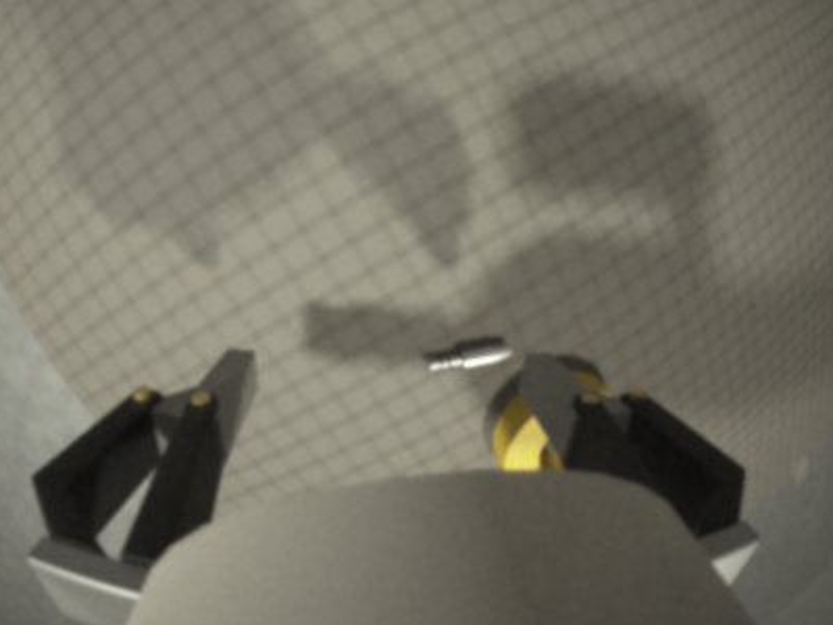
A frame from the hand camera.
L/R offset to the plug from the tips? No need to be exact. Answer in a sentence.
Taken left-right from the claw, the plug is located 4 centimetres to the right.
find the forward offset of the plug from the fingertips along the gripper's pointing direction
No need to be exact. Answer in a sentence.
Along the tool axis, the plug sits beyond the tool tip by 4 centimetres.
What lateral offset separates the surface at column 211, row 348 from the gripper's fingertips? No need to be exact. Answer in a sentence.
I need to move sideways to line up with the surface at column 211, row 348, and the move is 7 centimetres to the left.
